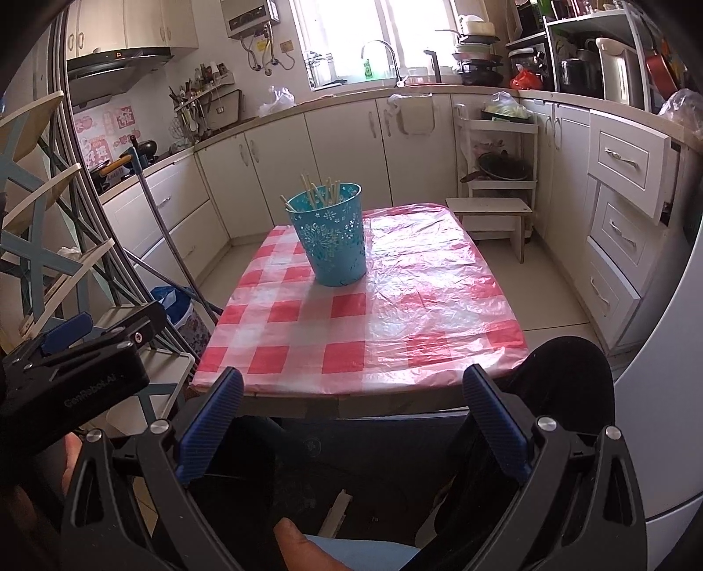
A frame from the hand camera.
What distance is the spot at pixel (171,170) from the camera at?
The depth is 45.2 inches.
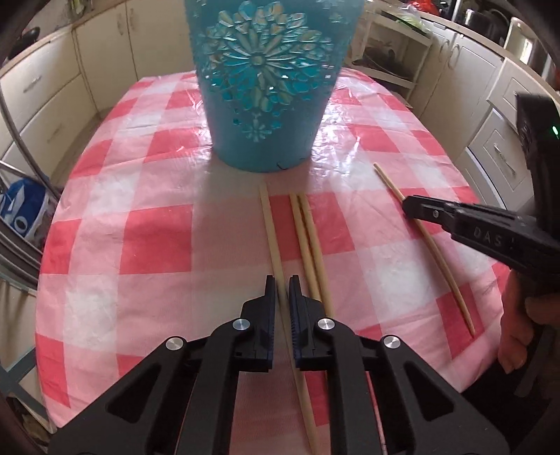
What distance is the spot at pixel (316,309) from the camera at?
The depth is 3.5 inches.
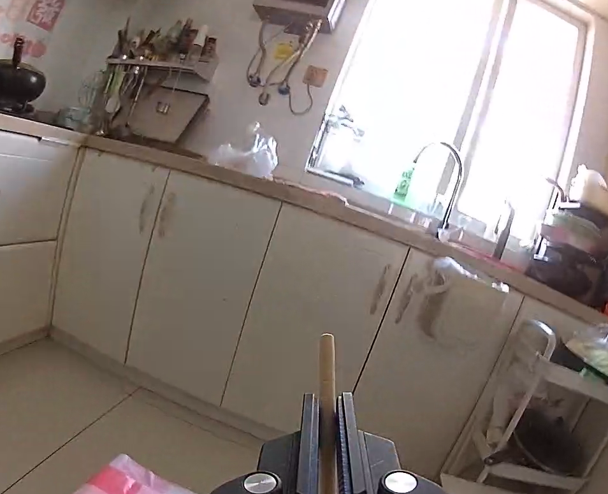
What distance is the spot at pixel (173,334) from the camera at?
The depth is 46.4 inches.
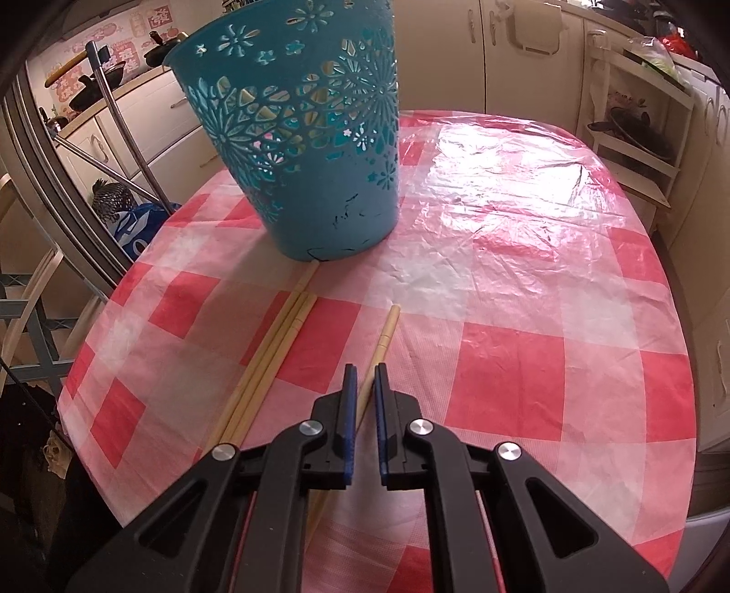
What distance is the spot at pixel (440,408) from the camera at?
The depth is 4.6 inches.
